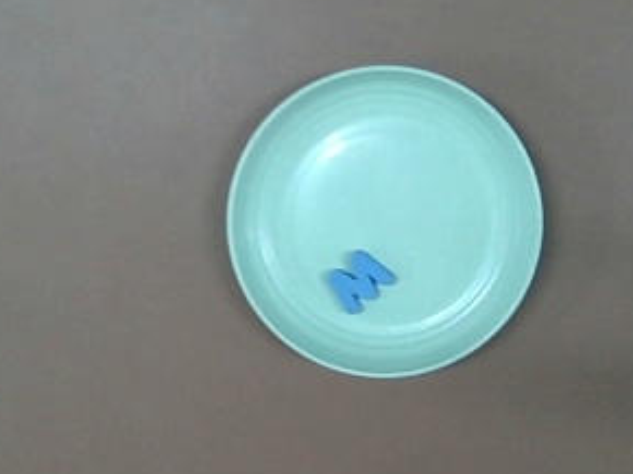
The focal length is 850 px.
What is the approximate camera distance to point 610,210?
1.807ft

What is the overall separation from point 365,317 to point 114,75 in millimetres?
236

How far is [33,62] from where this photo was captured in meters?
0.576

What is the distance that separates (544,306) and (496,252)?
0.052 m

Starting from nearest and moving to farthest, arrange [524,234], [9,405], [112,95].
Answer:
1. [524,234]
2. [112,95]
3. [9,405]

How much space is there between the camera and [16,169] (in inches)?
23.10

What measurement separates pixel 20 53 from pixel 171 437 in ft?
0.947

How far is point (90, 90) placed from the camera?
0.574m

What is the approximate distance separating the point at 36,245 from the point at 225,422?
0.603 ft

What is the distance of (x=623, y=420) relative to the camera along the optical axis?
1.861ft

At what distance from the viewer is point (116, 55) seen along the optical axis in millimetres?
569

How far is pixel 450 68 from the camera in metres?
0.549

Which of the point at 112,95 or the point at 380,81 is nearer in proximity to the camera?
the point at 380,81

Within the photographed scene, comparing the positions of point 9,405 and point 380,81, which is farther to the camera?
point 9,405

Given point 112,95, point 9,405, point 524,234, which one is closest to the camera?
point 524,234

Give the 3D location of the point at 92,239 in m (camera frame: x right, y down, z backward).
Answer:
(-0.157, 0.002, -0.588)

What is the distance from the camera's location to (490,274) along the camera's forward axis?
551 mm

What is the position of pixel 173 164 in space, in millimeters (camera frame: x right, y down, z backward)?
(-98, -49, -575)

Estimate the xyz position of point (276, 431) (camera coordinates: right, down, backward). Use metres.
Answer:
(-0.029, 0.137, -0.593)

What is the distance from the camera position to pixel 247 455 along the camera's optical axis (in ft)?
1.960

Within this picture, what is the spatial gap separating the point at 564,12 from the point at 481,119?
8.6cm

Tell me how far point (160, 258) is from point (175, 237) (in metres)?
0.019
